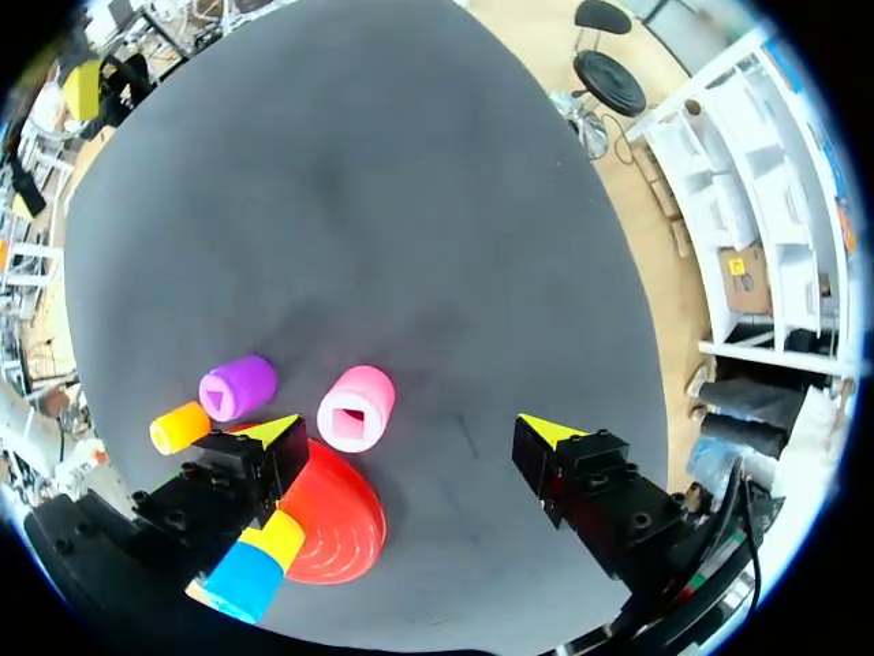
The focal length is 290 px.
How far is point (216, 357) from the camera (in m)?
0.185
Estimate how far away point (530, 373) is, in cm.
18.6
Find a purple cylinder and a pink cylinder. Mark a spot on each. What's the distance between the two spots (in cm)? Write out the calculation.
Purple cylinder: pixel (241, 386), depth ≈ 14.6 cm
Pink cylinder: pixel (353, 416), depth ≈ 14.5 cm
Gap in the image plane ≈ 7.3 cm
Depth gap = 14.6 - 14.5 = 0.1 cm
Total distance = sqrt(gap in the image plane^2 + depth gap^2) = sqrt(7.3^2 + 0.1^2) = 7.3 cm
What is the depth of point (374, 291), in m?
0.184
